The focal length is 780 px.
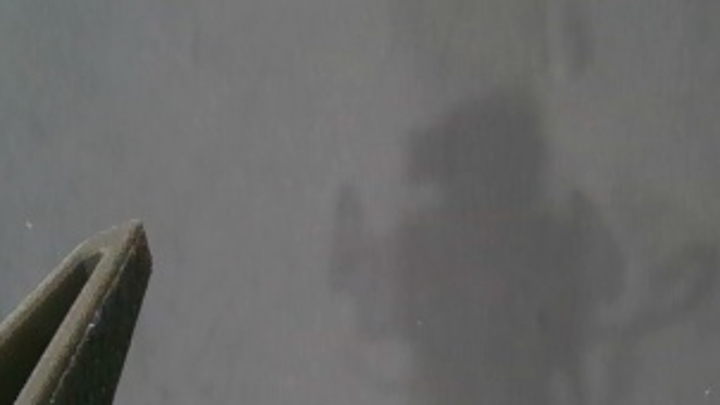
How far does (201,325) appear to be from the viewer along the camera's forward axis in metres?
0.386

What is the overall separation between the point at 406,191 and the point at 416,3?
0.273ft

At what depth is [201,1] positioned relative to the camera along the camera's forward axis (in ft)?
1.190

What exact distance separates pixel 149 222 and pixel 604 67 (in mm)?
224

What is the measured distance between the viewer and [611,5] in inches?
13.18

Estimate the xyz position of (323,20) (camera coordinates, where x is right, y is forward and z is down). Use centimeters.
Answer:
(-1.6, 35.5, -8.1)

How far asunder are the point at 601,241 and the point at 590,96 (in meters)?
0.065

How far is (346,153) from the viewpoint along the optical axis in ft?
1.188

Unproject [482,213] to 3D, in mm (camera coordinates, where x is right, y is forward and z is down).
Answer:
(57, 356, 5)

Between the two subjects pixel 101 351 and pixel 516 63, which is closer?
pixel 101 351

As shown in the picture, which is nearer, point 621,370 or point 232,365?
point 621,370

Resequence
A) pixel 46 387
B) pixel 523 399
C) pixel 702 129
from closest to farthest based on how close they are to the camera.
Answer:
pixel 46 387 < pixel 702 129 < pixel 523 399

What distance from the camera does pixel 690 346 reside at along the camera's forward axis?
1.144 ft

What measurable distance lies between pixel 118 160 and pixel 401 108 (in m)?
0.140

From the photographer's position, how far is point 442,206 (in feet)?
1.176

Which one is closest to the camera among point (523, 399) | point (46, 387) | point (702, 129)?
point (46, 387)

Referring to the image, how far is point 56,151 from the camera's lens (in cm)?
38.5

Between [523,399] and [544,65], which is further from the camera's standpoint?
[523,399]

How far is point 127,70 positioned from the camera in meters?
0.373

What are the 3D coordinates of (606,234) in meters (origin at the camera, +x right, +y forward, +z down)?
(0.112, 0.348, 0.015)

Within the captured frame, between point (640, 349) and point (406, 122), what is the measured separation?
5.94 inches

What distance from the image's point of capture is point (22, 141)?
15.24 inches

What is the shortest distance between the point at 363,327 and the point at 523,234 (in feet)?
0.291
